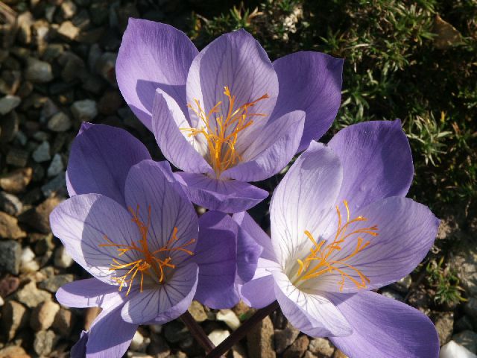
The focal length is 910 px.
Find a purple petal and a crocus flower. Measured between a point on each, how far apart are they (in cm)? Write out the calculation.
Purple petal: at (384, 247), depth: about 25.6 cm
Crocus flower: at (140, 240), depth: about 26.0 cm
Difference in the image plane: about 6.9 cm
Depth difference = 26.0 - 25.6 = 0.4 cm
Straight-line distance = sqrt(difference in the image plane^2 + depth difference^2) = sqrt(6.9^2 + 0.4^2) = 6.9 cm
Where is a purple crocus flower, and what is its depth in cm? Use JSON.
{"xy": [226, 108], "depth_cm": 27.4}
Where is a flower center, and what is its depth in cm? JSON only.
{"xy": [145, 255], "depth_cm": 25.9}
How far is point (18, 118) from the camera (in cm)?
38.7
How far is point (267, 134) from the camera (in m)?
0.263
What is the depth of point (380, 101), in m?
0.356
